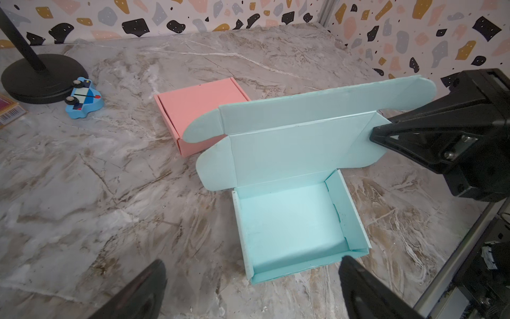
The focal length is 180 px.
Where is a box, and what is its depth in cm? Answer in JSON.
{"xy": [183, 104], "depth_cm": 30.4}
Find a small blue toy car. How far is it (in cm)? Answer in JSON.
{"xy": [84, 101], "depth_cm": 30.1}
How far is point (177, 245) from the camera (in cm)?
23.9
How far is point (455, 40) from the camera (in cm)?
47.1
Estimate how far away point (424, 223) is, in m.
0.33
